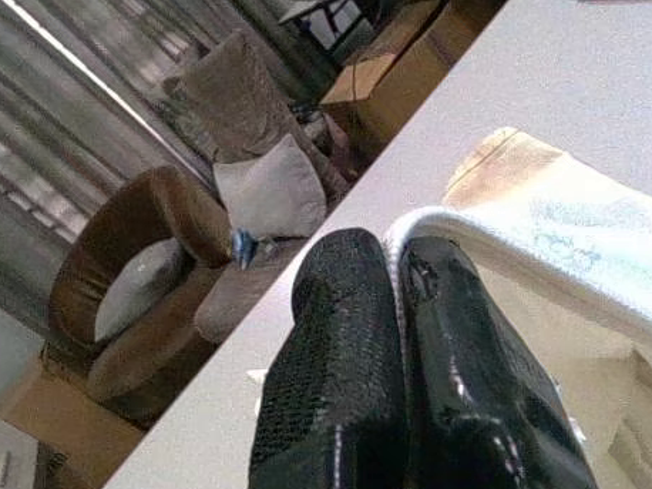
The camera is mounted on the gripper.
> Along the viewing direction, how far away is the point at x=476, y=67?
0.673 m
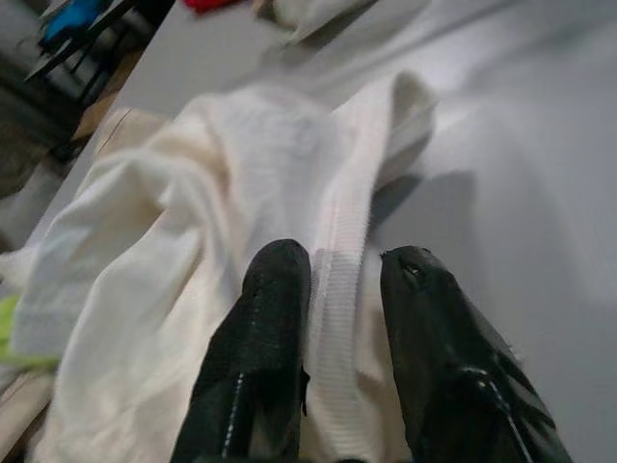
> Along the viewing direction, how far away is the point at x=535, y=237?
0.142 m
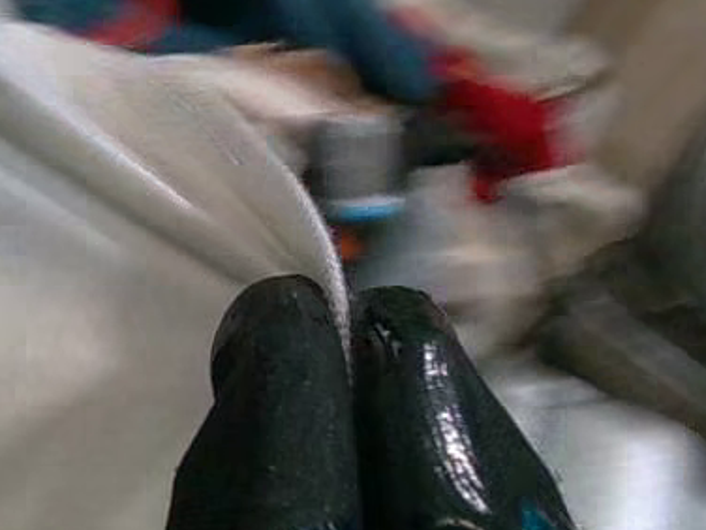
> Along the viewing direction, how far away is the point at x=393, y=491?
0.064 m
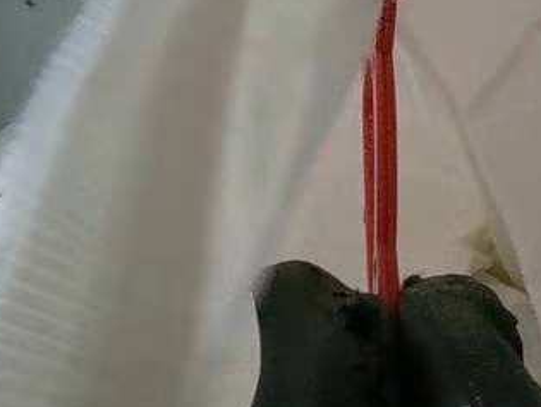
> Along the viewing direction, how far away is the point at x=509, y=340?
0.076 m
